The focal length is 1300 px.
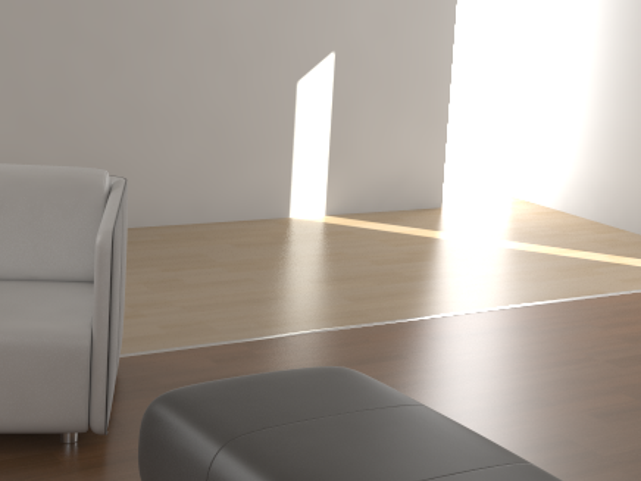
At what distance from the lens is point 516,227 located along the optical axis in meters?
7.45

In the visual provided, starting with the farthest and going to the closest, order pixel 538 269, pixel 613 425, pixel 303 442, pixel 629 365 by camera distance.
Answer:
pixel 538 269 → pixel 629 365 → pixel 613 425 → pixel 303 442

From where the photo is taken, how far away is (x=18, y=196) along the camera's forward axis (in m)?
4.34

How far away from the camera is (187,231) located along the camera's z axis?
22.5 ft

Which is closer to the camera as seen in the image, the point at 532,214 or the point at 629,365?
the point at 629,365

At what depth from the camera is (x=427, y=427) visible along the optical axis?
324cm

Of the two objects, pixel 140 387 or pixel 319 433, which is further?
pixel 140 387

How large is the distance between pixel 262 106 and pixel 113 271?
3.41 meters

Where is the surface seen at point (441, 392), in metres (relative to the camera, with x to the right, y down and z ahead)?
(0.42, 0.53, 4.57)

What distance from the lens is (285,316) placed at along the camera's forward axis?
540 centimetres

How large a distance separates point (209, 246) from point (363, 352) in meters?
1.79

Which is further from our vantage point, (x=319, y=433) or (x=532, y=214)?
(x=532, y=214)

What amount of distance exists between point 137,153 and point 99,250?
310 centimetres

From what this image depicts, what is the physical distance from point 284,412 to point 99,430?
0.81 m

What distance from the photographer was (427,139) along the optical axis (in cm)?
773

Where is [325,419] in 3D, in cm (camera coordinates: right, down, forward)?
(2, 44, 326)

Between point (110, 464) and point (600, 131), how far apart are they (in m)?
4.61

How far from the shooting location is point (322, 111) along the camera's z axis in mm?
7323

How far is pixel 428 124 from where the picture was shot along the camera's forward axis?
7.72m

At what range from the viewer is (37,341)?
380 centimetres

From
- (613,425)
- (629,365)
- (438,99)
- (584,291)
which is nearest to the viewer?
(613,425)

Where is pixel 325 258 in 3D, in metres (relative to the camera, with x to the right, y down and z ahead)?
(0.03, 0.08, 6.45)

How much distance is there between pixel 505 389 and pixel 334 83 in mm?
3092
